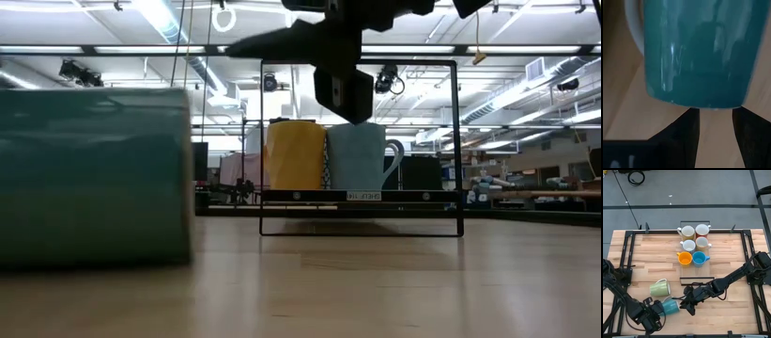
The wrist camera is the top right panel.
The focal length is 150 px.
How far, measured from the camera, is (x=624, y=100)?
0.542 feet

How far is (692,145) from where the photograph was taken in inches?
2.97

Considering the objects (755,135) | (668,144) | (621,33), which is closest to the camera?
(668,144)

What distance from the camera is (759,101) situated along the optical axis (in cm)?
16.1

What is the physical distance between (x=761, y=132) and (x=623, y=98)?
142 millimetres

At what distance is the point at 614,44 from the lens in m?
0.161

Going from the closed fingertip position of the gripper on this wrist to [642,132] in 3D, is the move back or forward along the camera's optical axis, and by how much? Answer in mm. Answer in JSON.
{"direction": "forward", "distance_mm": 59}

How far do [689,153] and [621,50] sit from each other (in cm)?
13.2

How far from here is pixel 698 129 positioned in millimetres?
93

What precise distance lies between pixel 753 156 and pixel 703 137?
0.102 m

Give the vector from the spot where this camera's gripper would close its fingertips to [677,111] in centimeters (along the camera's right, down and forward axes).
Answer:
(-3.3, 0.9, 5.7)

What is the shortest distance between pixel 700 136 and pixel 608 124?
3.85 inches

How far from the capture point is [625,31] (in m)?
0.160

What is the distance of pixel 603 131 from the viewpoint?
0.551ft

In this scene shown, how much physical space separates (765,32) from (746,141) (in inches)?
5.07

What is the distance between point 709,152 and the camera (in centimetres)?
16.7

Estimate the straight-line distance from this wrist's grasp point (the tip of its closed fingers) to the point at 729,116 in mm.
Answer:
63

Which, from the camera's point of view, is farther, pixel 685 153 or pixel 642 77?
pixel 642 77

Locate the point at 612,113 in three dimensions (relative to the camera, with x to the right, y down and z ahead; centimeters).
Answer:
(-7.7, 3.1, 16.6)

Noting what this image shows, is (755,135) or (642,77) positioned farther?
(642,77)

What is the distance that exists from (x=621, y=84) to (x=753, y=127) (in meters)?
0.139

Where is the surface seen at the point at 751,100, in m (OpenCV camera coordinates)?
(0.072, 0.019, 0.162)

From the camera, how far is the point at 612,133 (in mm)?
168

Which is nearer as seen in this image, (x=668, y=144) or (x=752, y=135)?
(x=668, y=144)

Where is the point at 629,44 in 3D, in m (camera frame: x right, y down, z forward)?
(-0.058, -0.040, 0.161)

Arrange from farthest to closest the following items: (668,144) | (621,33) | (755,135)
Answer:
(621,33) > (755,135) > (668,144)

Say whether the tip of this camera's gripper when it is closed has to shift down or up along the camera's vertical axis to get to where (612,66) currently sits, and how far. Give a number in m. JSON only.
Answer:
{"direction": "up", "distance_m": 0.038}
